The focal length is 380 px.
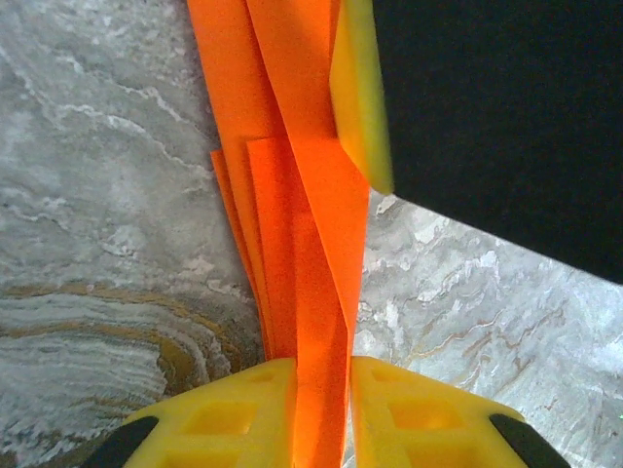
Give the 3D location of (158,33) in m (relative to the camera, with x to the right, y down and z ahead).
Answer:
(-0.031, -0.040, 0.075)

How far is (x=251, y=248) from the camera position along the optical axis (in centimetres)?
8.6

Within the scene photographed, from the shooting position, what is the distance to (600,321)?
0.247 m

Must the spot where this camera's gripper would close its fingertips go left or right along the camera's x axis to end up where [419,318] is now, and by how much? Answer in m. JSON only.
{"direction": "right", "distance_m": 0.034}

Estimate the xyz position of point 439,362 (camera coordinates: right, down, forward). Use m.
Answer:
(0.045, 0.046, 0.139)

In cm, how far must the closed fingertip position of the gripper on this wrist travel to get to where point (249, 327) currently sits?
2.2

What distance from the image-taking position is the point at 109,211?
2.80 inches

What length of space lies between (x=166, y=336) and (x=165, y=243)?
0.019 m

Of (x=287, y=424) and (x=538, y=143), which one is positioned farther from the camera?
(x=287, y=424)

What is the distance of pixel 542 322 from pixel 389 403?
161 millimetres

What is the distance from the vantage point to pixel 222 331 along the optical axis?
3.39 inches

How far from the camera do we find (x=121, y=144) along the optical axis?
72 millimetres

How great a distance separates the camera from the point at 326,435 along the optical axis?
101 mm

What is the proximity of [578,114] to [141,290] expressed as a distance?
7.6 centimetres

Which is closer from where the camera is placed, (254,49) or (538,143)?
(538,143)

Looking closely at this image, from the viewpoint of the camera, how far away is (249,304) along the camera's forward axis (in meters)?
0.090

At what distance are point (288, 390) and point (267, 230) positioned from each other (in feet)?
0.113

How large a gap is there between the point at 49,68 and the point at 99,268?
0.035 metres

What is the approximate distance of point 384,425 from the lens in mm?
61

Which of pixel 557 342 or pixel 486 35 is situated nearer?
pixel 486 35

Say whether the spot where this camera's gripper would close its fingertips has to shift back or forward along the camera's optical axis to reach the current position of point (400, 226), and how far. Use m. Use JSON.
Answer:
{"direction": "forward", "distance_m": 0.029}

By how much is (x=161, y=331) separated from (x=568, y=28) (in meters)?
0.081

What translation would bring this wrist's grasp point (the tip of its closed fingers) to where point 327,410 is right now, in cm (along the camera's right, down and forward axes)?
(0.2, 1.1, 0.7)

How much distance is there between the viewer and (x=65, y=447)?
68mm

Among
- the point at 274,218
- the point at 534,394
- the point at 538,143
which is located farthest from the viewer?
the point at 534,394

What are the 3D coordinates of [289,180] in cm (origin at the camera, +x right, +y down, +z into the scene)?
(-0.6, -1.2, 8.9)

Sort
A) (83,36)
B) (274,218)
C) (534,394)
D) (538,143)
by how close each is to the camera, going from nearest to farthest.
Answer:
1. (538,143)
2. (83,36)
3. (274,218)
4. (534,394)
